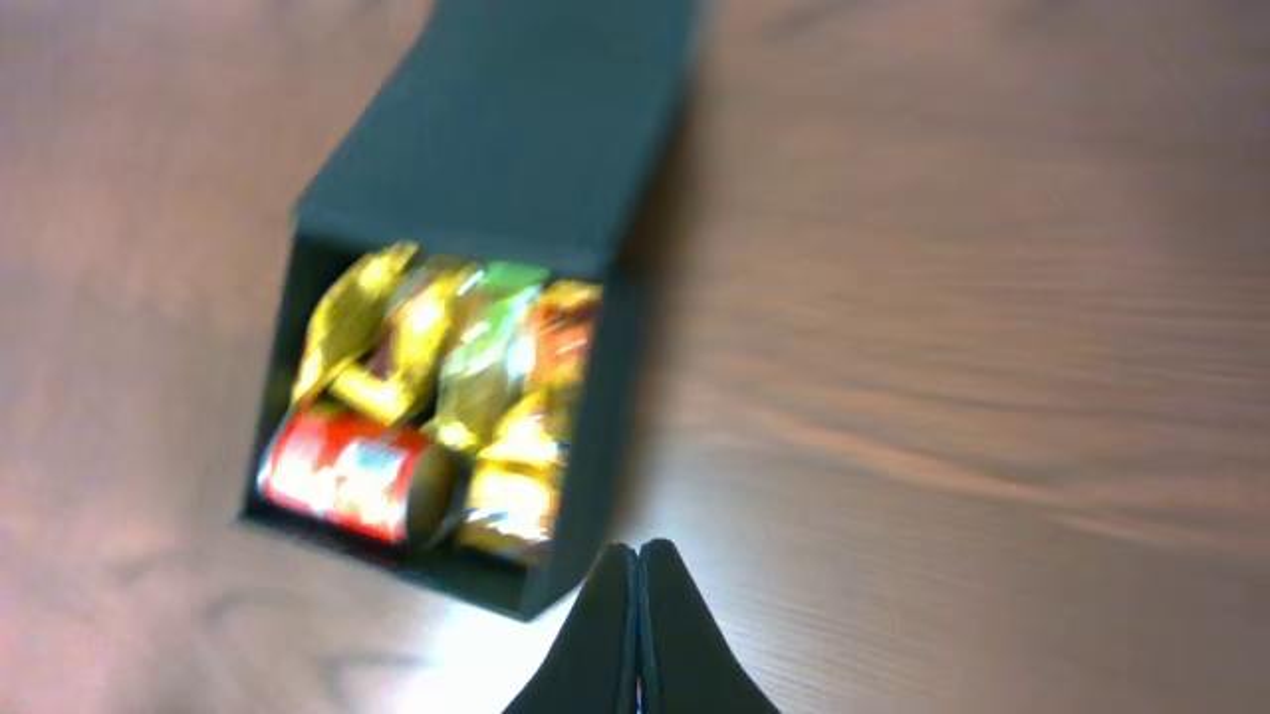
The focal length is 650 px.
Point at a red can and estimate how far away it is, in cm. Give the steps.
Pixel: (354, 473)
Opposite edges: (273, 444), (444, 501)
Apparent size = √((444 − 273)² + (501 − 444)²) = 180 px
True size ≈ 10.6 cm
Distance from the camera = focal length × true size / apparent size = 650 × 10.6 / 180 = 38.3 cm
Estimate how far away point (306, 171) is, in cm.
47.3
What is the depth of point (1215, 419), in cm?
30.3
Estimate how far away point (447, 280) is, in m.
0.402
